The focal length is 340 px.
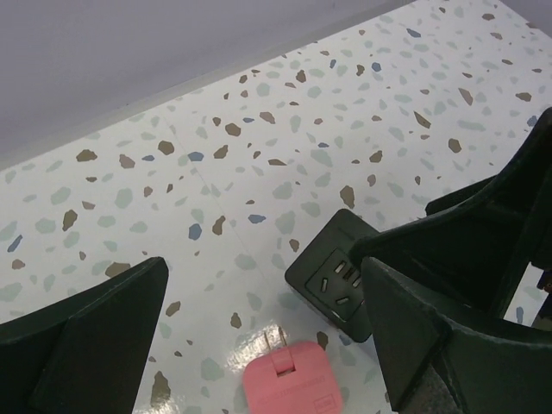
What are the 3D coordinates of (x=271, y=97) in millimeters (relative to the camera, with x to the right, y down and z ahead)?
(-12, -127, 379)

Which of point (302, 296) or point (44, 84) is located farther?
point (44, 84)

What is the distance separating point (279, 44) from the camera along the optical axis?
423 mm

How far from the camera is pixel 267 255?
0.298 m

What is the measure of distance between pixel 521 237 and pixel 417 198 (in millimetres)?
231

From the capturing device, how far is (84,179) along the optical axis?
0.320m

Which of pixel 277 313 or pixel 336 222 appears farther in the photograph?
pixel 277 313

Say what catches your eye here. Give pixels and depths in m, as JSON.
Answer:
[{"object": "black cube socket", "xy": [335, 278], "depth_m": 0.202}, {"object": "pink plug", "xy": [289, 381], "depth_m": 0.241}]

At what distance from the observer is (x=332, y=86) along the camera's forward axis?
392 mm

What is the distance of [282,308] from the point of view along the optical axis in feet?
0.916

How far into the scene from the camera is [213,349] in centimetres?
26.2

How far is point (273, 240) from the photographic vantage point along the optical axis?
1.001 feet

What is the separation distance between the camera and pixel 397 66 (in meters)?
0.413

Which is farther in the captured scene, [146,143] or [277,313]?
[146,143]

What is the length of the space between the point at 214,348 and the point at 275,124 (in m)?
0.229

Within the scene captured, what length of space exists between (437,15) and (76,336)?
55.4 cm

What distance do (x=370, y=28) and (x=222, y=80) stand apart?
0.215 meters

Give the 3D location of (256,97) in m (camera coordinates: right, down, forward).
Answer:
(-0.028, -0.127, 0.378)
